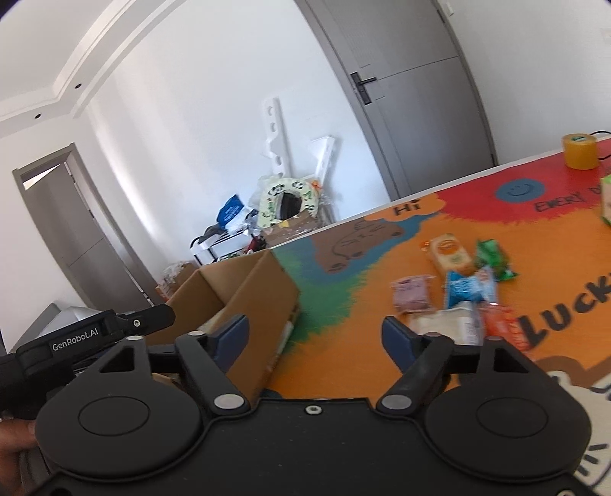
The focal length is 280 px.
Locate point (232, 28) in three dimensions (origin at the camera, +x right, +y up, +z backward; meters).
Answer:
(-0.563, 1.539, -1.456)

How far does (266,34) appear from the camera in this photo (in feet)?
4.81

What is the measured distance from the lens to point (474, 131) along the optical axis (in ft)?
5.17

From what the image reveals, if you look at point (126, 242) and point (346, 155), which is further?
point (126, 242)

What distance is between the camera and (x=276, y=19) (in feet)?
4.60

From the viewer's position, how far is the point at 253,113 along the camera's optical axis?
5.826ft

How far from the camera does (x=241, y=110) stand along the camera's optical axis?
1772 mm

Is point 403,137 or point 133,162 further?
point 133,162

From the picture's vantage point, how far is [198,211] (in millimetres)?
2265

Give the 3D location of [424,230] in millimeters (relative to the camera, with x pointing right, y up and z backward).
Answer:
(170, 34, -417)

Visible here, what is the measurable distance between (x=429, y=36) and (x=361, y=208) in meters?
1.33

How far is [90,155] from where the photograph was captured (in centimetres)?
201.5

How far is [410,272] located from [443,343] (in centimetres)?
27.9

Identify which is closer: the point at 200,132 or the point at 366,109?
the point at 366,109

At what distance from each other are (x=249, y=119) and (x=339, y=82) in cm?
66.0

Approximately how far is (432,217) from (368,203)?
1.58 meters

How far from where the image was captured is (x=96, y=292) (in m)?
2.08

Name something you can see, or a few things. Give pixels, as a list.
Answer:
- yellow tape roll [579, 151]
